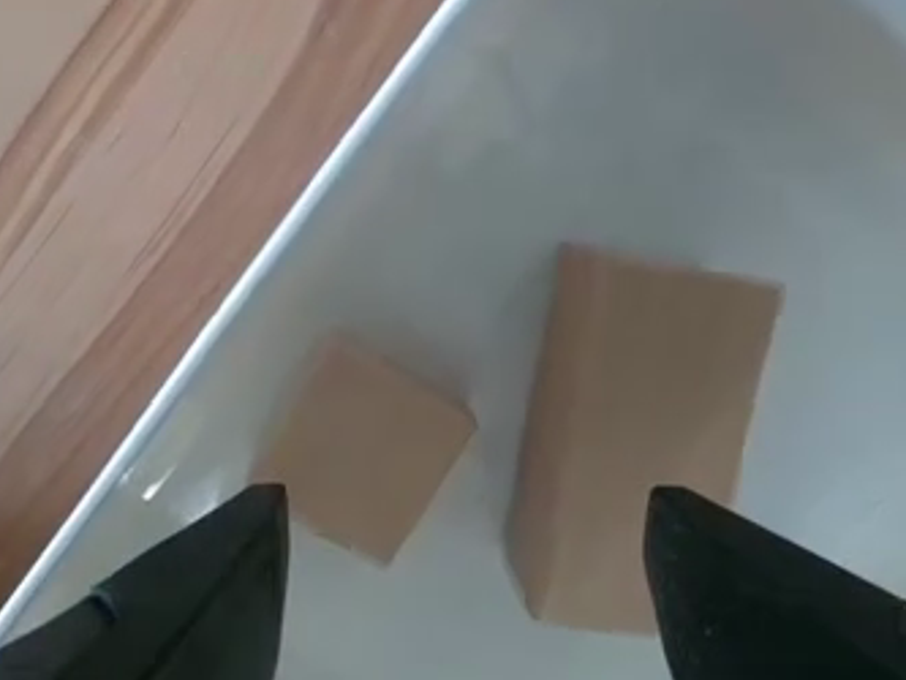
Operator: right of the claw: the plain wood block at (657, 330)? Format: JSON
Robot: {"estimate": true}
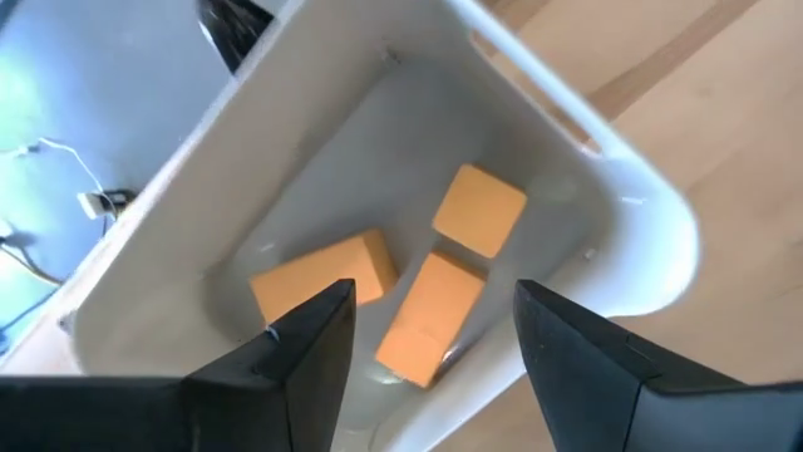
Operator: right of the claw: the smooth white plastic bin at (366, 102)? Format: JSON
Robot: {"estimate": false}
